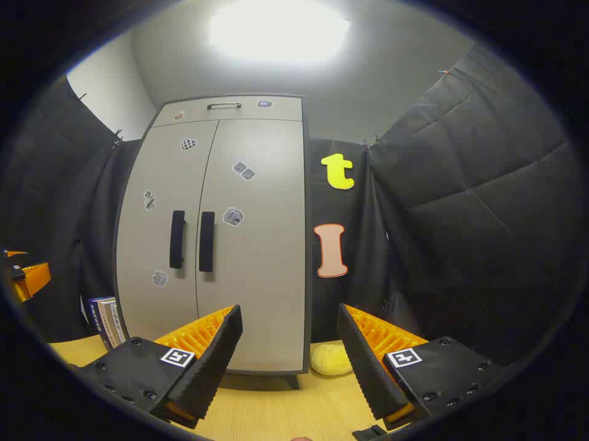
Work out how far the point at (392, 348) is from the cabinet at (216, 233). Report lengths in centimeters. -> ~41.7 cm
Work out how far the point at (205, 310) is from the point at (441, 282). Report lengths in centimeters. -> ~83.1 cm
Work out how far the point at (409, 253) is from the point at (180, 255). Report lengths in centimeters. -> ~90.3 cm
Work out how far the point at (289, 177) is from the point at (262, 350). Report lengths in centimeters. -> ~48.9 cm
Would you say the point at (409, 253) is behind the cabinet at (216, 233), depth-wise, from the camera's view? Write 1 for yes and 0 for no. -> 1
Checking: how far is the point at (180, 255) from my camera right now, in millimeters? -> ~369 mm
